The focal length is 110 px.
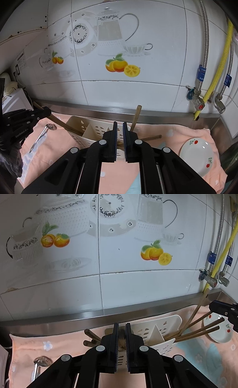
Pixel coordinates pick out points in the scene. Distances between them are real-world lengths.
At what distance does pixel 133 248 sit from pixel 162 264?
0.102m

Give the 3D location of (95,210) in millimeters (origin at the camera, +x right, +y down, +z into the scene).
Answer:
(-48, -162, 182)

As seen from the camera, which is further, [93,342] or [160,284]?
[160,284]

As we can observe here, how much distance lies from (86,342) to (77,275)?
172 millimetres

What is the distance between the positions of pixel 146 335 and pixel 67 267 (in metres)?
0.261

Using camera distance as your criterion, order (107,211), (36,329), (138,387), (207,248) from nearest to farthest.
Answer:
(107,211) < (138,387) < (36,329) < (207,248)

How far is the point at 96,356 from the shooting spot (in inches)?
2.59

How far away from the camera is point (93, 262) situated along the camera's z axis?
0.245 meters

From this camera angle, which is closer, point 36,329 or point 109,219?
point 109,219

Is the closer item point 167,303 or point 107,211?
point 107,211

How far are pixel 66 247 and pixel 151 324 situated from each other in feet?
0.869

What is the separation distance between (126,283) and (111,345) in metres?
0.226

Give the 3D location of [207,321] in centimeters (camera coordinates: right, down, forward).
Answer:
(41.9, 13.5, 39.5)

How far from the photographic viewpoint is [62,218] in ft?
0.562

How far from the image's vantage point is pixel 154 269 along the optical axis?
0.296 m

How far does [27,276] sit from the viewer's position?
8.20 inches

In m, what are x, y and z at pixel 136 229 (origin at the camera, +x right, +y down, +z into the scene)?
(0.039, -0.138, 0.225)

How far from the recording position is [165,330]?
11.49 inches

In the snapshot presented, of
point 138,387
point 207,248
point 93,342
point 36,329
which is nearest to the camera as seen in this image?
point 93,342

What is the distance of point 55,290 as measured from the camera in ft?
0.831

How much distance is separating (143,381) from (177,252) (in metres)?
0.382

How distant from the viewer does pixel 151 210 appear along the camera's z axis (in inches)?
7.97

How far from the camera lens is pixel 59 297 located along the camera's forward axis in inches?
10.49
